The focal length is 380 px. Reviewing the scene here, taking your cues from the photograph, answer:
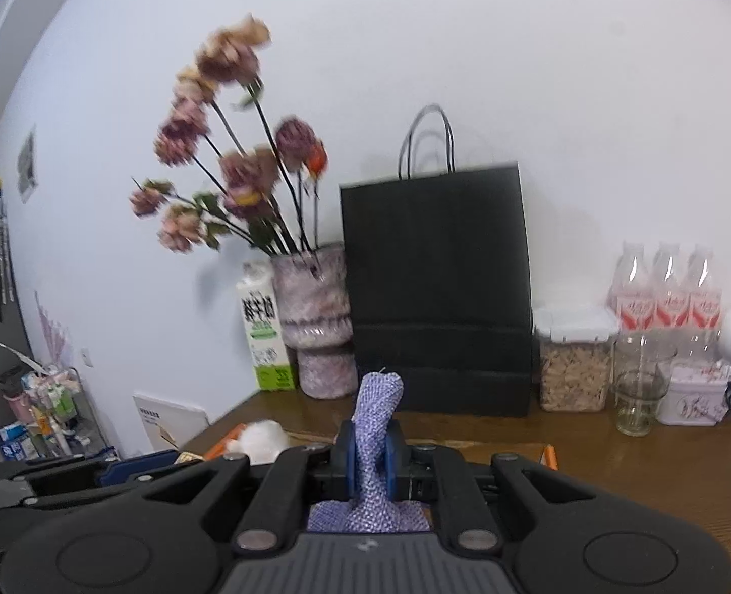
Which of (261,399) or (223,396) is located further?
(223,396)

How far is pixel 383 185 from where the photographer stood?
19.37 inches

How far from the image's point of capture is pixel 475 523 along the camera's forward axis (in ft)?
0.182

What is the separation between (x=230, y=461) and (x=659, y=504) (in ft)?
1.292

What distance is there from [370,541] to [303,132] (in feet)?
1.524

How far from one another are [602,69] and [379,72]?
0.356m

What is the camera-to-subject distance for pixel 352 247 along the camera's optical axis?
52.7 cm

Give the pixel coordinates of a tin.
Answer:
(691, 393)

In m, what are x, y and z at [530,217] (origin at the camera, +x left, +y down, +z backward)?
(-0.243, -0.123, -0.511)

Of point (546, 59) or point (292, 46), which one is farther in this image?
point (292, 46)

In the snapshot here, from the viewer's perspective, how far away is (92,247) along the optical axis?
1.040 metres

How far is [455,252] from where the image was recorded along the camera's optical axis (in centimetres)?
46.1

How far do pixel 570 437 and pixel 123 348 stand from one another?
1.296m

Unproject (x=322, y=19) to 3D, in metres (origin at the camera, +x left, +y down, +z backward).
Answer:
(0.079, -0.517, -0.551)

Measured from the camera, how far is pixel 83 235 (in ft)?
3.466

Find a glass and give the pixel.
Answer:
(641, 385)

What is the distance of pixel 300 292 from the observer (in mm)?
558

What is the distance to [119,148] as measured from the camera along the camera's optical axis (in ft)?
2.852

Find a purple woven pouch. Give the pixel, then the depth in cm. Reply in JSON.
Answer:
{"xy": [376, 431], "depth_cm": 11.4}

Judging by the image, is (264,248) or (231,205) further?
(264,248)
